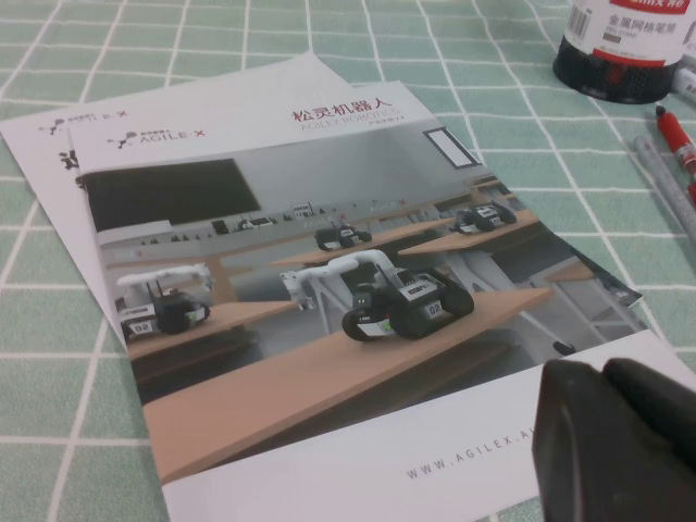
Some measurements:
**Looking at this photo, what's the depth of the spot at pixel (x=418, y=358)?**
281 millimeters

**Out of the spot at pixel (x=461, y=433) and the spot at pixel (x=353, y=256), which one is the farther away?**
the spot at pixel (x=353, y=256)

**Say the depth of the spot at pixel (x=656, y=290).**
326 millimeters

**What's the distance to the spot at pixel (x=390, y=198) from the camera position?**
366 millimeters

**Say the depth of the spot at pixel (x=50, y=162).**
370 millimeters

